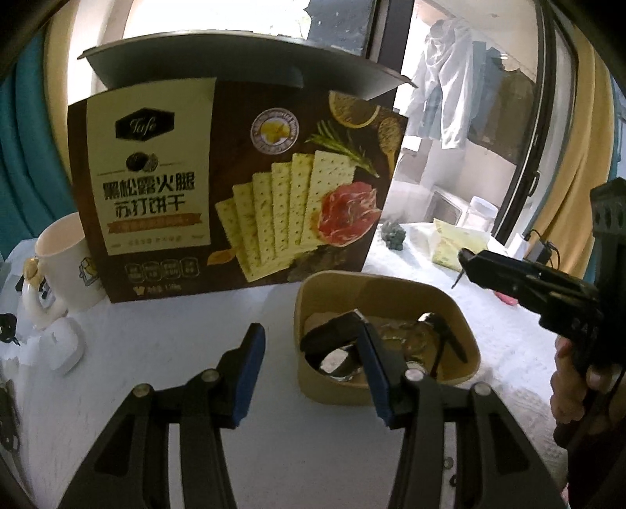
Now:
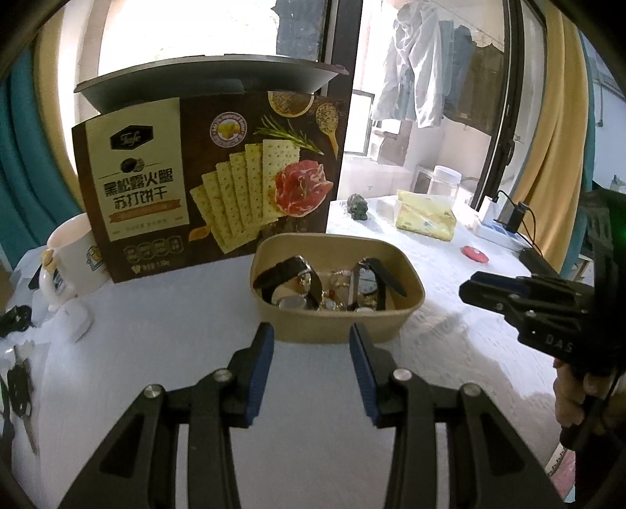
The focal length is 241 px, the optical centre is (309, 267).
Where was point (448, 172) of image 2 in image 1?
[485, 205]
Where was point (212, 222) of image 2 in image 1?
[239, 245]
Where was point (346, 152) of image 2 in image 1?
hidden
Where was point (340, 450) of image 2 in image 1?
out of view
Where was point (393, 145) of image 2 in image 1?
[412, 162]
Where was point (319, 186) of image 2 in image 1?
[368, 214]
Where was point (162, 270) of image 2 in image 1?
[171, 295]
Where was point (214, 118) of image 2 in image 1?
[259, 114]
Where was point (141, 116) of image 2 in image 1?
[161, 97]
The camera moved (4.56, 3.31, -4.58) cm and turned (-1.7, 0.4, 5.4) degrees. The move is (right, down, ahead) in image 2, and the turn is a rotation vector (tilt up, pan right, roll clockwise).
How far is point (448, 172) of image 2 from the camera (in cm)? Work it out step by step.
Match in image 1: (485, 205)
Lens distortion: too large to triangulate
Depth ≈ 42.4 cm
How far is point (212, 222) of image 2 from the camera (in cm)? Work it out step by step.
Match in image 1: (239, 245)
Lens distortion: too large to triangulate
Depth ≈ 27.1 cm
